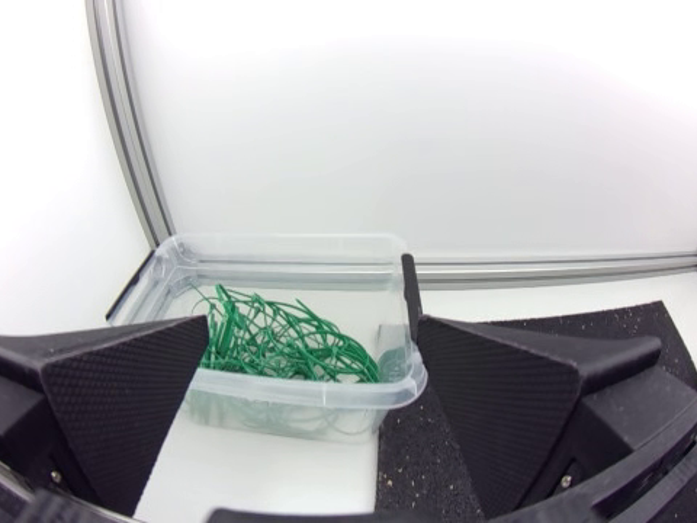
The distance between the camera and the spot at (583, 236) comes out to 515 mm.
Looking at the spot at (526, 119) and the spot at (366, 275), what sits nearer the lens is the spot at (526, 119).
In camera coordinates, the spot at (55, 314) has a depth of 281 mm.
